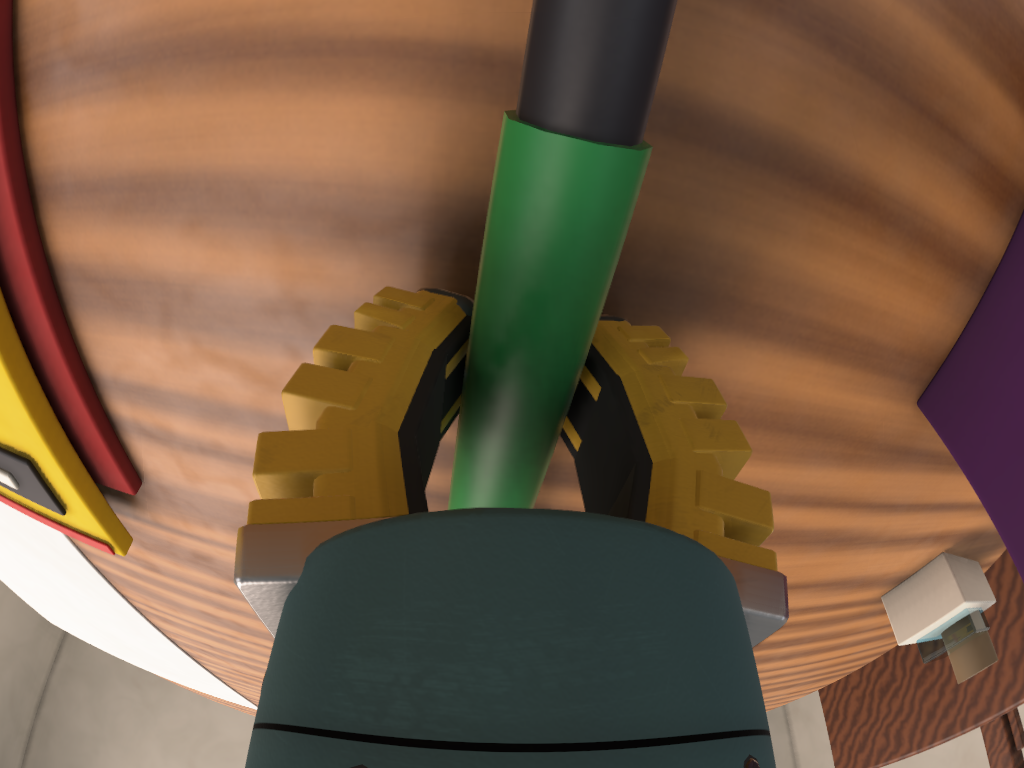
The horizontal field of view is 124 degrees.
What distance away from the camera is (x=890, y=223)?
0.10 metres

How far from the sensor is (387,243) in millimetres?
117

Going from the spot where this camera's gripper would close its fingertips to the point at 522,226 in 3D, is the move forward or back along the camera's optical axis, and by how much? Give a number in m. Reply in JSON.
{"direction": "back", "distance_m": 0.045}

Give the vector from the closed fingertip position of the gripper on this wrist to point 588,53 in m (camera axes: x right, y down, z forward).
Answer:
(0.010, -0.044, -0.064)

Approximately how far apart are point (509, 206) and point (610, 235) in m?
0.02

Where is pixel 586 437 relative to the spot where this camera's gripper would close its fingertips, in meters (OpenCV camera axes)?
(0.017, 0.014, -0.008)

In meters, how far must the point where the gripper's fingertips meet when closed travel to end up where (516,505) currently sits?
0.04

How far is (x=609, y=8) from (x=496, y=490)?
105 millimetres

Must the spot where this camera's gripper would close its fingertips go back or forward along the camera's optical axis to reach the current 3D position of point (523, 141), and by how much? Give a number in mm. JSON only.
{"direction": "back", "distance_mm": 52}

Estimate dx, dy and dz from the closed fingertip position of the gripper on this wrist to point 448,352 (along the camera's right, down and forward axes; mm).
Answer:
(-14, -5, -19)

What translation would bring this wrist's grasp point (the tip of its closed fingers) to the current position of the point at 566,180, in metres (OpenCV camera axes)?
(0.007, -0.029, -0.052)

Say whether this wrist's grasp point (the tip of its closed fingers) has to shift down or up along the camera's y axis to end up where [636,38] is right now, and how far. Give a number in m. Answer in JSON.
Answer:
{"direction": "up", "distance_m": 0.047}

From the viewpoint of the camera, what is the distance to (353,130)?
0.10m

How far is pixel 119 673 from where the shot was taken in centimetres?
187.1

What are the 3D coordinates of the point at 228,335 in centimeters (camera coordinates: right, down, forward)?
(-9.3, -1.6, 13.6)

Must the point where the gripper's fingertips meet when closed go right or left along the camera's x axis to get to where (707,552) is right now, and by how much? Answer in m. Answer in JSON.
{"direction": "right", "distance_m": 0.022}

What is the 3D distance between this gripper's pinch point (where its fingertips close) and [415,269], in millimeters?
40

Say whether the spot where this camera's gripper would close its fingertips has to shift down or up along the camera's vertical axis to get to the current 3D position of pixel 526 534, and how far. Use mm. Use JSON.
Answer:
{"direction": "down", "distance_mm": 16}

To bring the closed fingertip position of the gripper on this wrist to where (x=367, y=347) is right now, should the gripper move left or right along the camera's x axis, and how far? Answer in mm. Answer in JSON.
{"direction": "left", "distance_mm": 29}
